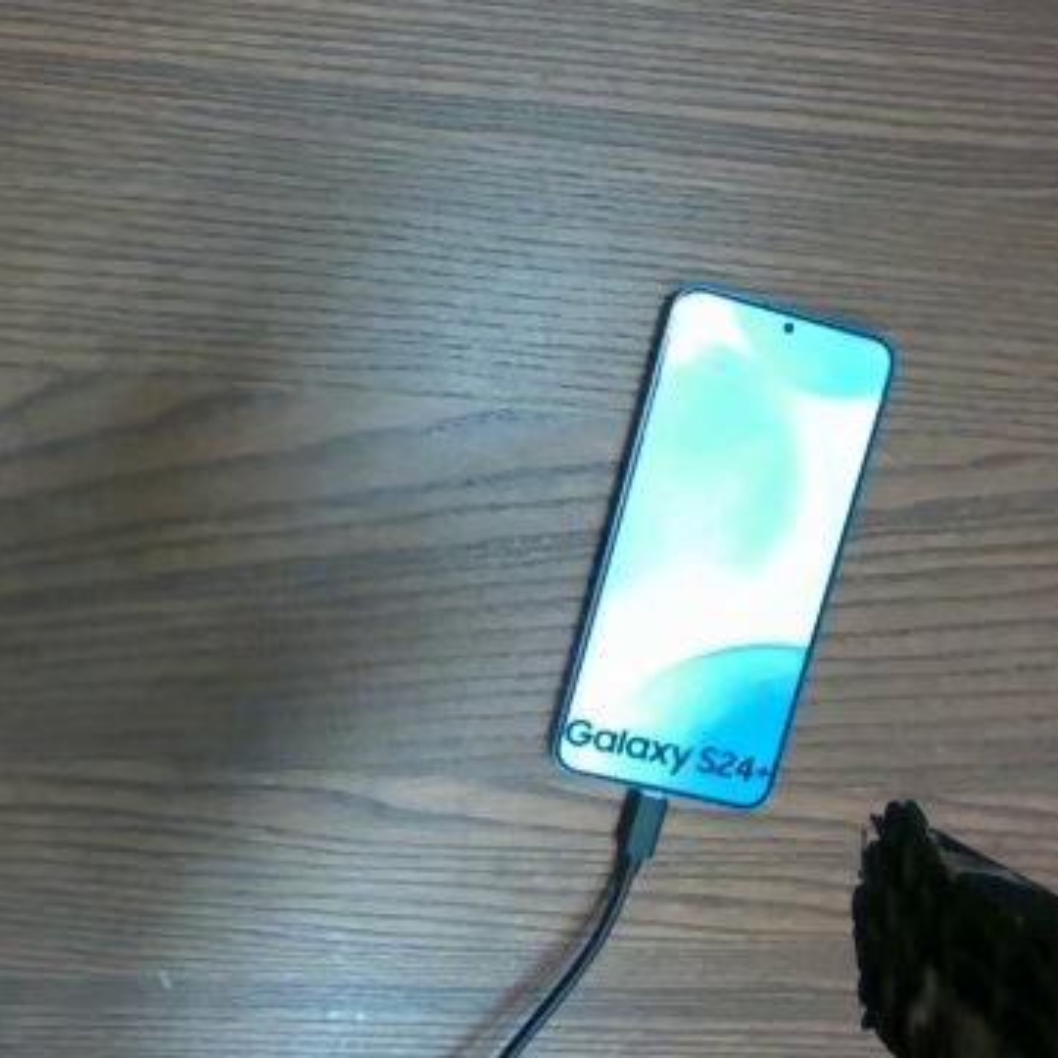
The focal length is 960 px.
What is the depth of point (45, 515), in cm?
29.0
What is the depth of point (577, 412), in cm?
30.2
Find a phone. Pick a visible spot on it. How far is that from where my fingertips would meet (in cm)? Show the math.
Where the fingertips would meet: pixel (414, 868), depth ≈ 9.5 cm
Phone: pixel (768, 380), depth ≈ 29.8 cm
Ahead = object depth − fingertip depth = 29.8 − 9.5 = 20.3 cm
Right of the fingertips ≈ 10.9 cm
Down from the fingertips ≈ -8.1 cm
Distance = √(ahead² + right² + down²) = √(20.3² + 10.9² + (-8.1)²) = 24.4 cm
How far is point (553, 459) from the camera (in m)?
0.303
